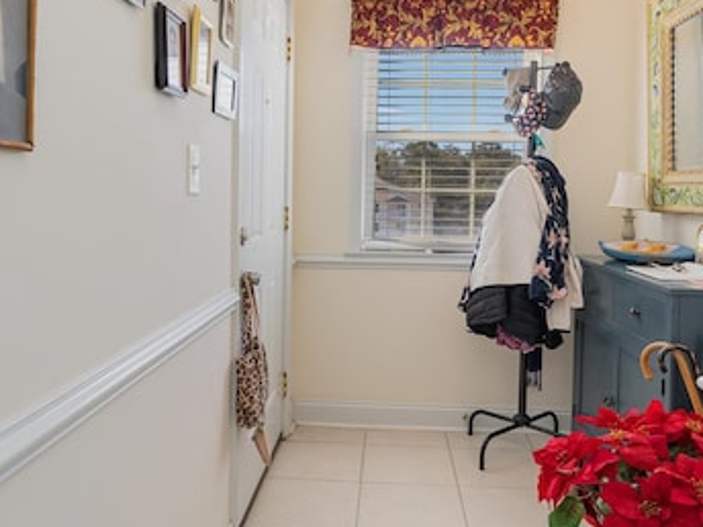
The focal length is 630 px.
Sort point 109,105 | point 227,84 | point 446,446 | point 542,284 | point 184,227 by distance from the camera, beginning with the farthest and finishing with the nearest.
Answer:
point 446,446 → point 542,284 → point 227,84 → point 184,227 → point 109,105

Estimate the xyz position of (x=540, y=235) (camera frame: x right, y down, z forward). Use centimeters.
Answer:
(79, -12, 260)

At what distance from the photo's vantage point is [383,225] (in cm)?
324

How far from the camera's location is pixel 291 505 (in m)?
2.46

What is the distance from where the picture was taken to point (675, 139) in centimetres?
261

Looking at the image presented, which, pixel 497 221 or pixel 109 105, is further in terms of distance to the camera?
pixel 497 221

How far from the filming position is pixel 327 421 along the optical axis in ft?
10.8

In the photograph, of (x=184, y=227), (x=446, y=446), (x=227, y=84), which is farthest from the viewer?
(x=446, y=446)

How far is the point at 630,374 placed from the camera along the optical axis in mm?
2379

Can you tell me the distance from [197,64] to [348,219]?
1729mm

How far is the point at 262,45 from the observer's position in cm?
239

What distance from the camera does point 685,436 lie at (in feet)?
4.81

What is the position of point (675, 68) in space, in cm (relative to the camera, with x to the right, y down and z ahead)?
(139, -84, 262)

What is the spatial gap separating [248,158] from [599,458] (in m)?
1.44

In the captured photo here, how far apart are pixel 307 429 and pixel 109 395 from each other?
2.20 meters

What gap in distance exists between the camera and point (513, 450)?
3007mm

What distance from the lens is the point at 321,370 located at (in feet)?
10.8

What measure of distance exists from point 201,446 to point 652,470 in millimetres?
1097

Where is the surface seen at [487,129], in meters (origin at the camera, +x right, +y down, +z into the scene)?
(0.69, -0.68, 3.13)

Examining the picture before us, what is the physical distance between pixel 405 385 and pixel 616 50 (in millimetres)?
1983

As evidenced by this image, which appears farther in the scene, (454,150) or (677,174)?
(454,150)

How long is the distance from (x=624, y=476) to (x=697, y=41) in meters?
1.89

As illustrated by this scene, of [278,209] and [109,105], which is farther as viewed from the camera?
[278,209]
